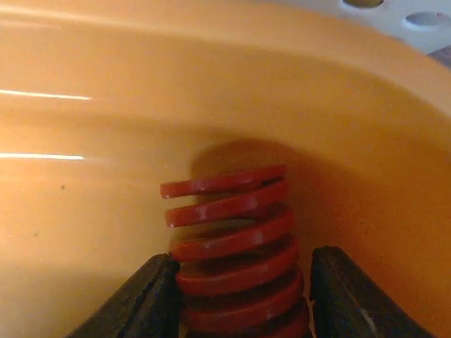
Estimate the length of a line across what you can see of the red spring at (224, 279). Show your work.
Actual span: about 2.7 cm
Endpoints: (180, 287), (298, 268)
Apparent span = sqrt((298 - 180)^2 + (287 - 268)^2) = 120 px
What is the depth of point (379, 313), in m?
0.061
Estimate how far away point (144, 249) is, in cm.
9.6
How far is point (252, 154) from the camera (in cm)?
8.8
